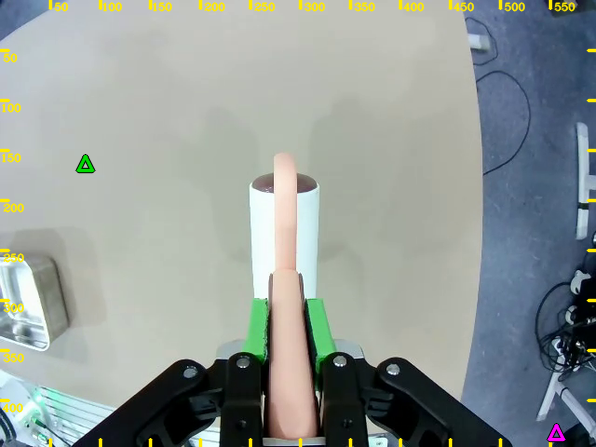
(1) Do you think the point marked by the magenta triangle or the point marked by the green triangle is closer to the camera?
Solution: The point marked by the green triangle.
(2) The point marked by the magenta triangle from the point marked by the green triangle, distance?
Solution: ~2294 mm.
